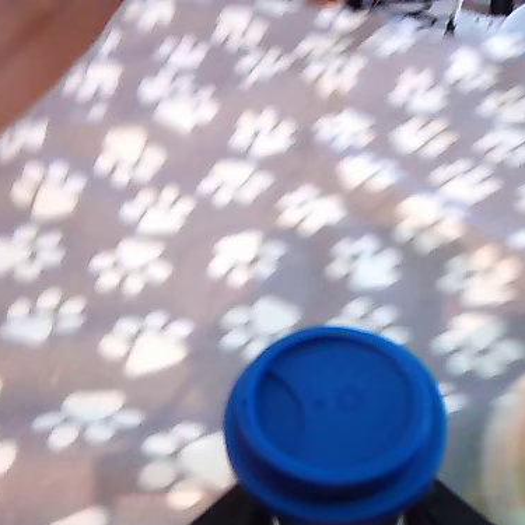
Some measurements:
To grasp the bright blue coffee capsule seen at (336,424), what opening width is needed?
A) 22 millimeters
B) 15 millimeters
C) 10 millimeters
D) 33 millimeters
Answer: D
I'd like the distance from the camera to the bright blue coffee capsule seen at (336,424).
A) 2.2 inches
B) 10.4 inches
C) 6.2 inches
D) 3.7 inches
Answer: D
